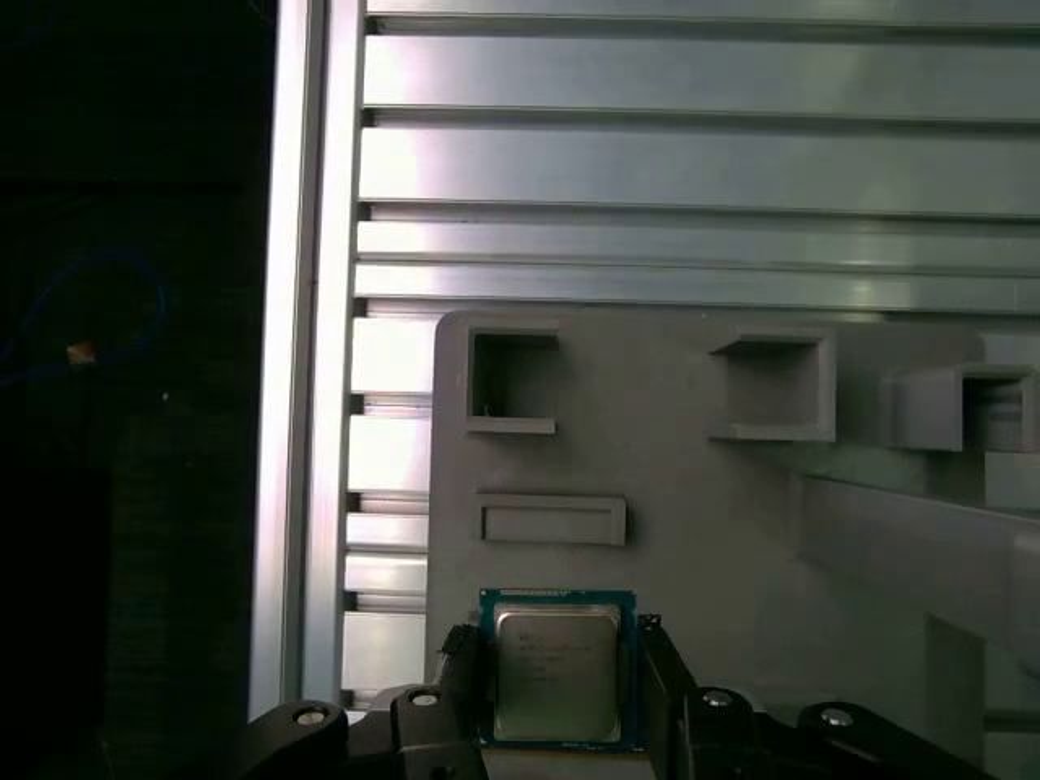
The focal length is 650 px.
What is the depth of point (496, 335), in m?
0.229
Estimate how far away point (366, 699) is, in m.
0.259
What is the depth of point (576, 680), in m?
0.145
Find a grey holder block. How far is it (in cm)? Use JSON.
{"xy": [777, 372], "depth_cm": 24.6}
